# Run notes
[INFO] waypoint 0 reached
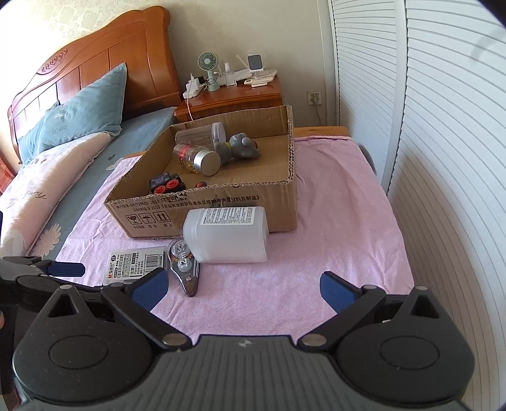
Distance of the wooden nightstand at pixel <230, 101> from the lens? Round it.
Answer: The depth is 90 centimeters.
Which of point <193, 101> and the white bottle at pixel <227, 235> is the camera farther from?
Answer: Point <193, 101>, I'd say.
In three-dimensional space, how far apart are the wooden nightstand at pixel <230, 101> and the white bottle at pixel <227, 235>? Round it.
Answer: About 83 centimeters apart.
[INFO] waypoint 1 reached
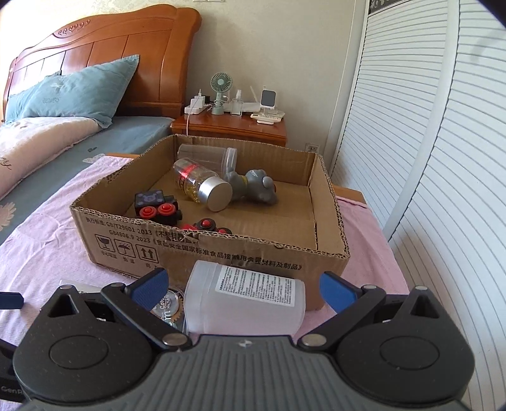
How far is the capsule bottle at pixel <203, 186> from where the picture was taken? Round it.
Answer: That's 28 centimeters.
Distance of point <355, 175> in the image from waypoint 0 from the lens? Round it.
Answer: Maybe 33 centimeters.
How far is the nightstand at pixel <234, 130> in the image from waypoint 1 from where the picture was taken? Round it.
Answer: About 88 centimeters from the camera.
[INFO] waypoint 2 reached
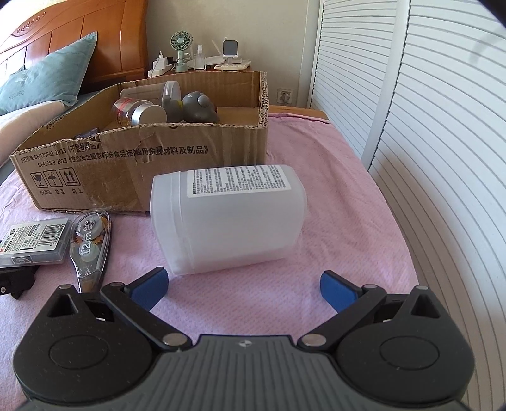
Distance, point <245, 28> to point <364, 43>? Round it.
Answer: About 70 centimeters.
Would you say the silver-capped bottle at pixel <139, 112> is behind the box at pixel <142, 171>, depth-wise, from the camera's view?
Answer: yes
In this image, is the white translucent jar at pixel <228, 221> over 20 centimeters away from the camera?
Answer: no
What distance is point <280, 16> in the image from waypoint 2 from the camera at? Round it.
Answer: Depth: 86 centimeters.
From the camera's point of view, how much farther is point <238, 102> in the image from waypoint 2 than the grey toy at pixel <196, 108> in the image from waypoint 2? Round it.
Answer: Point <238, 102> in the image from waypoint 2 is farther by 8 centimeters.
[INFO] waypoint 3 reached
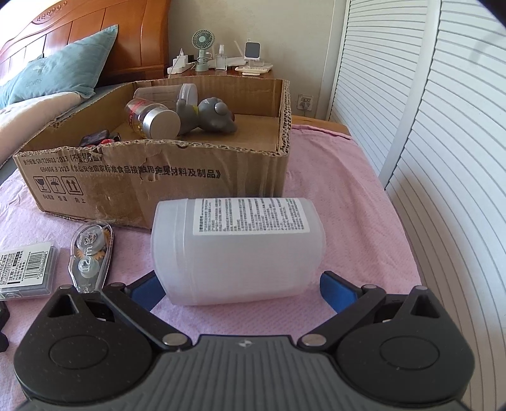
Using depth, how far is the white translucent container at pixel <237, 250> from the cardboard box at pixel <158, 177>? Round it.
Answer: My estimate is 7 centimeters.
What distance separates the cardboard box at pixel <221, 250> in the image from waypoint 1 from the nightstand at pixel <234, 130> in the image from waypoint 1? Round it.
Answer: Best guess: 79 centimeters.
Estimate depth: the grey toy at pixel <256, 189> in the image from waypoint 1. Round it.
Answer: The camera is 31 centimeters from the grey toy at pixel <256, 189> in the image from waypoint 1.
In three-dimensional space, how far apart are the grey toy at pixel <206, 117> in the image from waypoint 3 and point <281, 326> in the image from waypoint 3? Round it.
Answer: ~23 centimeters
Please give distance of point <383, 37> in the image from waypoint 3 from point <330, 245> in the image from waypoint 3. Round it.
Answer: I'd say 76 centimeters.
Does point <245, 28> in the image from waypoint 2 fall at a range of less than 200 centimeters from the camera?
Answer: yes
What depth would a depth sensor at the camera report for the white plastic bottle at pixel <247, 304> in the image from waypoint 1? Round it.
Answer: That's 15 centimeters.
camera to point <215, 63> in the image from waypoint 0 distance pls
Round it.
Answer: 97 centimeters.
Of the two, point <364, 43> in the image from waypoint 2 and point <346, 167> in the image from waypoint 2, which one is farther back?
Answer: point <364, 43> in the image from waypoint 2
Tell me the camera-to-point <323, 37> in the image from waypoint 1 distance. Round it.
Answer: I'd say 91 centimeters.
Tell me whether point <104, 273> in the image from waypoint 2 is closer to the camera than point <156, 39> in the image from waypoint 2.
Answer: yes
